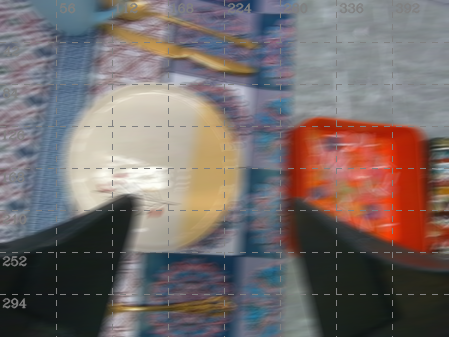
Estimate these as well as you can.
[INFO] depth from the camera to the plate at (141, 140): 33.8 cm.
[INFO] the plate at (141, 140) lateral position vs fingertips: Left 9.8 cm.
